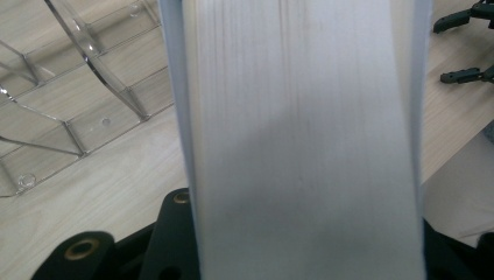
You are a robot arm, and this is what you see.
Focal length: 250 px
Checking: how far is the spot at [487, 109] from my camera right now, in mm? It's about 363 mm away.
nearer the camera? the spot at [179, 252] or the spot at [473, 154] The spot at [179, 252] is the nearer one.
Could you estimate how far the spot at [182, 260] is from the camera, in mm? It's about 60 mm away.
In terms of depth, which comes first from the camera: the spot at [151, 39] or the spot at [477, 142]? I'd say the spot at [151, 39].
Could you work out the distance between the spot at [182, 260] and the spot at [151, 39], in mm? Somewhere around 322 mm.
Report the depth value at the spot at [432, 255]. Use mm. 61 mm or so.
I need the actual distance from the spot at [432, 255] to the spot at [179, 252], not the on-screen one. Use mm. About 62 mm.
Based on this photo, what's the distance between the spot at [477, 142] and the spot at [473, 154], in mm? The distance is about 23 mm.
